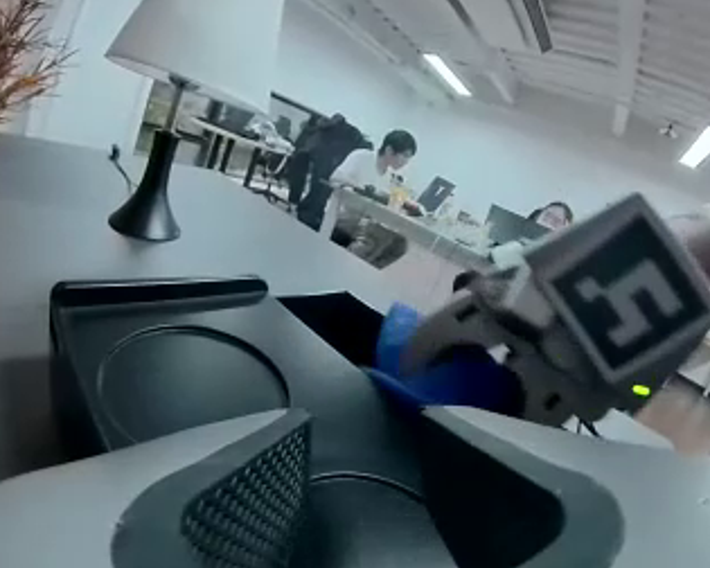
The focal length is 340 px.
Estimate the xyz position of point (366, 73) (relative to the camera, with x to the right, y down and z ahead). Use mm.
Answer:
(153, -2749, 3925)

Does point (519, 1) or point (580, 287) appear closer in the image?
point (580, 287)

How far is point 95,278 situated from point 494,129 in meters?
4.67

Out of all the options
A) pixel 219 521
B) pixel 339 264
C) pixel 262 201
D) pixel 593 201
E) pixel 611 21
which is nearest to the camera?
pixel 219 521

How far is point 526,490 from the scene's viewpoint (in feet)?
0.23

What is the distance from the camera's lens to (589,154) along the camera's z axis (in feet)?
11.47

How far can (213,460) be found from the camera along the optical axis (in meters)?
0.08

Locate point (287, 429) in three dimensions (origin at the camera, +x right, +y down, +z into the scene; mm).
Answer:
(-21, 45, 103)

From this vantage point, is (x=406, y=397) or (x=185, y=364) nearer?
(x=185, y=364)

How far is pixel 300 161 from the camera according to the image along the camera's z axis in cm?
230.9

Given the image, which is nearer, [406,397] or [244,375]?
[244,375]

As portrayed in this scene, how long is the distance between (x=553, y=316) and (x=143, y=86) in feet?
11.80

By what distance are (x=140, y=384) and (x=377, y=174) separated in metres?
2.12

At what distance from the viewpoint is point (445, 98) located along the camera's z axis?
13.821 ft

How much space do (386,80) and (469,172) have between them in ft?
5.78

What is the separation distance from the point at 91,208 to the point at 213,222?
7.86 inches

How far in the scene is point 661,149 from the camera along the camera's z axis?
3.08 metres

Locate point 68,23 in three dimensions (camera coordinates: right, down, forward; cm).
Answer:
(-235.8, -201.3, 176.2)

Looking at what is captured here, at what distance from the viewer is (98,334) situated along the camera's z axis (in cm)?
13.8

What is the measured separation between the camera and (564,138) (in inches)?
142.00

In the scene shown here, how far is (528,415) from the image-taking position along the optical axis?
17.9cm

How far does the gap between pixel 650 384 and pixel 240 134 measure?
338.7cm

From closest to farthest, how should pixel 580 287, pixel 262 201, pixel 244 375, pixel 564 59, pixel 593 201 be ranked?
pixel 580 287, pixel 244 375, pixel 262 201, pixel 564 59, pixel 593 201
